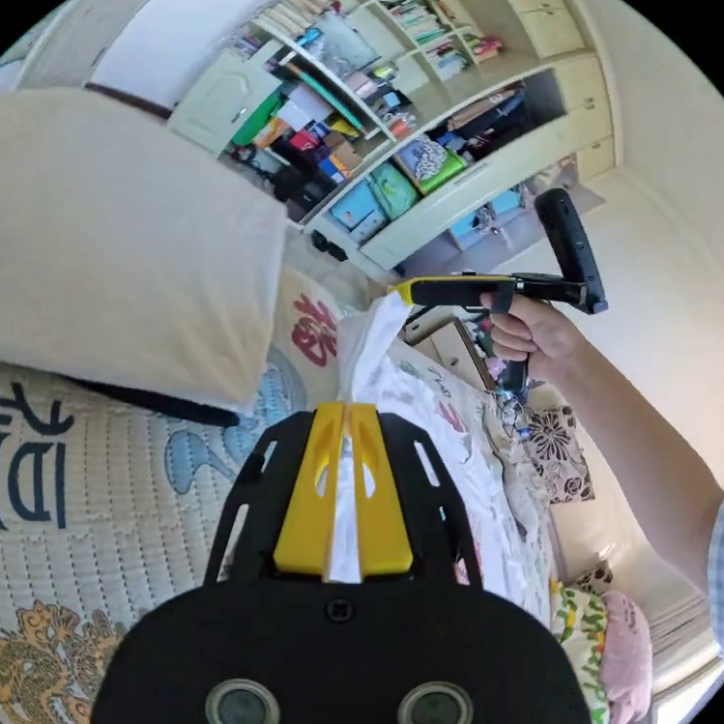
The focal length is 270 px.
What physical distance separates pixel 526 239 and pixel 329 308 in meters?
2.507

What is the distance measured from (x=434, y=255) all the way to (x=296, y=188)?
4.891 ft

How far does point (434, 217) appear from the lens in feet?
6.566

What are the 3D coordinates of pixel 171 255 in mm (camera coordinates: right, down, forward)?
(-103, -62, 121)

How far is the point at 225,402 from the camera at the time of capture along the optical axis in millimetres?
140

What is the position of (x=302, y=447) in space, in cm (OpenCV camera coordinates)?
(-2.1, 2.9, 9.0)

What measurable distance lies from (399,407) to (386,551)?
1.219 ft

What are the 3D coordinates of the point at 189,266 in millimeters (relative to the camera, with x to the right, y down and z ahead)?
(-95, -57, 130)

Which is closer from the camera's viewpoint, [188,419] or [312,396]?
[188,419]

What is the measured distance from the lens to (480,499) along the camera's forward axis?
0.523m

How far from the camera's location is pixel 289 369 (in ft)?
0.932

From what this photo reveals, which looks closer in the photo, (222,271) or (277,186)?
(222,271)

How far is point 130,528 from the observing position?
3.82 inches

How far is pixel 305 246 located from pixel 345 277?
14.87 inches

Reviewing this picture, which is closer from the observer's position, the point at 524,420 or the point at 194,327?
the point at 194,327

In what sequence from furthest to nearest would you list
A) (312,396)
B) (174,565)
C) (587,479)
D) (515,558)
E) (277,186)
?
(277,186), (587,479), (515,558), (312,396), (174,565)

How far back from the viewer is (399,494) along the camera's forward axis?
0.074 metres

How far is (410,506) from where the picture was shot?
0.229 feet

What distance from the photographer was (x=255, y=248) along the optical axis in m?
0.173

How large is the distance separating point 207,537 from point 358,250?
229.5cm

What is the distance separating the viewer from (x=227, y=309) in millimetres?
147

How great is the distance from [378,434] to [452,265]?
2.717 m

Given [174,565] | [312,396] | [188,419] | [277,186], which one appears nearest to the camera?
[174,565]
